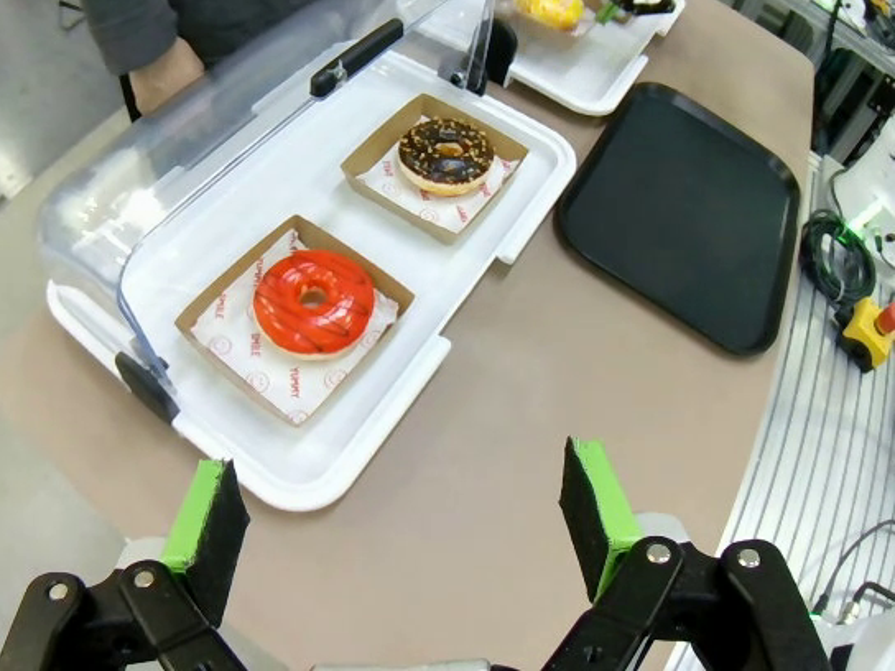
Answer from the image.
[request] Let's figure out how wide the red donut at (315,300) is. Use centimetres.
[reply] Around 8.9 cm
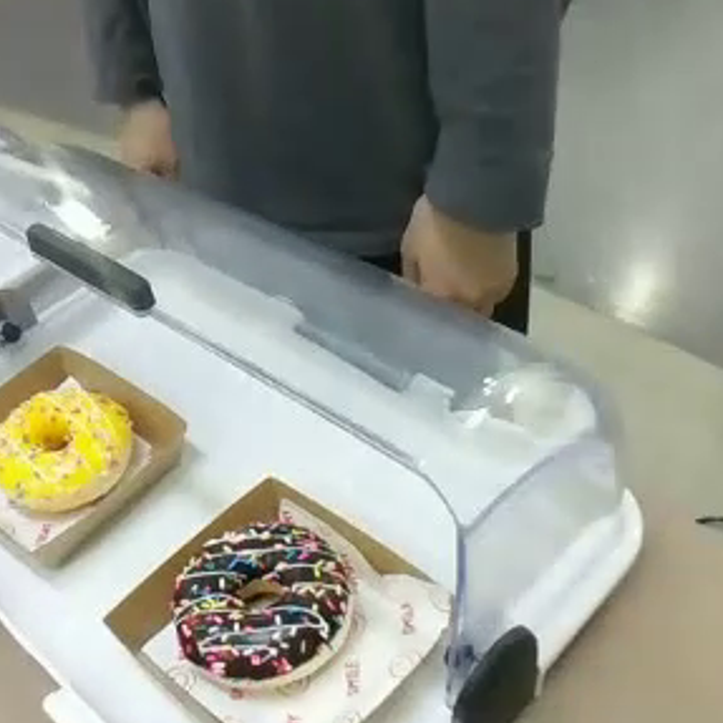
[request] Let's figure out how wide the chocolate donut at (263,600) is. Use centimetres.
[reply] Around 9.3 cm
